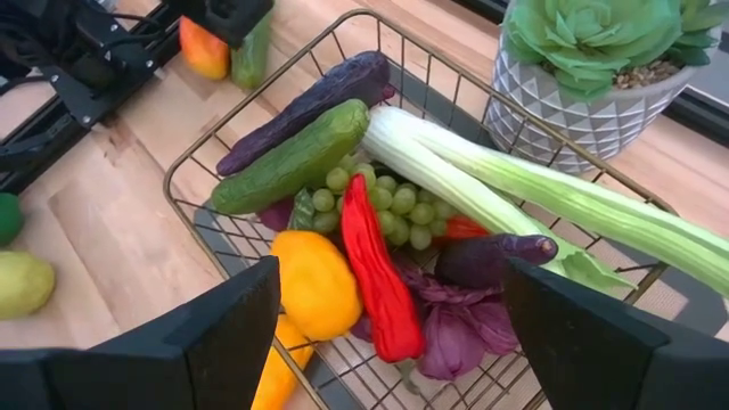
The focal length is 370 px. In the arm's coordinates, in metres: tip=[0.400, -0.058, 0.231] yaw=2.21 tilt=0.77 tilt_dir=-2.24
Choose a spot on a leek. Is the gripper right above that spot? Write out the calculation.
Leek: pixel (518, 194)
Going straight down, the gripper lands at: (432, 320)
Error right in the picture ≈ 0.060 m
Error up in the picture ≈ 0.071 m
Picture right, in the arm's axes = (cos(yaw), sin(yaw)) = (cos(2.21), sin(2.21)) = (-0.597, 0.803)
Picture up, in the arm's axes = (-sin(yaw), cos(yaw)) = (-0.803, -0.597)
Move = error right * picture right + error up * picture up = 0.060 * (-0.597, 0.803) + 0.071 * (-0.803, -0.597) = (-0.093, 0.006) m
Target = tip + move = (0.400, -0.058) + (-0.093, 0.006) = (0.307, -0.052) m
Distance to move = sqrt((-0.093)^2 + 0.006^2) = 0.093 m
Lined up (within 0.02 m)? 0.093 >= 0.02, so no
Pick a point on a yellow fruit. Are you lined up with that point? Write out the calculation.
Yellow fruit: pixel (314, 283)
Going straight down, the gripper lands at: (432, 320)
Error right in the picture ≈ -0.069 m
Error up in the picture ≈ 0.020 m
Picture right, in the arm's axes = (cos(yaw), sin(yaw)) = (cos(2.21), sin(2.21)) = (-0.597, 0.803)
Picture up, in the arm's axes = (-sin(yaw), cos(yaw)) = (-0.803, -0.597)
Move = error right * picture right + error up * picture up = -0.069 * (-0.597, 0.803) + 0.020 * (-0.803, -0.597) = (0.025, -0.067) m
Target = tip + move = (0.400, -0.058) + (0.025, -0.067) = (0.425, -0.125) m
Distance to move = sqrt(0.025^2 + (-0.067)^2) = 0.072 m
Lined up (within 0.02 m)? 0.072 >= 0.02, so no
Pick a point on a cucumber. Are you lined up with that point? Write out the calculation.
Cucumber: pixel (294, 157)
Going straight down, the gripper lands at: (432, 320)
Error right in the picture ≈ -0.088 m
Error up in the picture ≈ 0.111 m
Picture right, in the arm's axes = (cos(yaw), sin(yaw)) = (cos(2.21), sin(2.21)) = (-0.597, 0.803)
Picture up, in the arm's axes = (-sin(yaw), cos(yaw)) = (-0.803, -0.597)
Move = error right * picture right + error up * picture up = -0.088 * (-0.597, 0.803) + 0.111 * (-0.803, -0.597) = (-0.037, -0.137) m
Target = tip + move = (0.400, -0.058) + (-0.037, -0.137) = (0.363, -0.195) m
Distance to move = sqrt((-0.037)^2 + (-0.137)^2) = 0.142 m
Lined up (within 0.02 m)? 0.142 >= 0.02, so no
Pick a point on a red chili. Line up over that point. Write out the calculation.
Red chili: pixel (374, 270)
Going straight down, the gripper lands at: (432, 320)
Error right in the picture ≈ -0.034 m
Error up in the picture ≈ 0.030 m
Picture right, in the arm's axes = (cos(yaw), sin(yaw)) = (cos(2.21), sin(2.21)) = (-0.597, 0.803)
Picture up, in the arm's axes = (-sin(yaw), cos(yaw)) = (-0.803, -0.597)
Move = error right * picture right + error up * picture up = -0.034 * (-0.597, 0.803) + 0.030 * (-0.803, -0.597) = (-0.004, -0.045) m
Target = tip + move = (0.400, -0.058) + (-0.004, -0.045) = (0.396, -0.103) m
Distance to move = sqrt((-0.004)^2 + (-0.045)^2) = 0.045 m
Lined up before moving (within 0.02 m)? 0.045 >= 0.02, so no
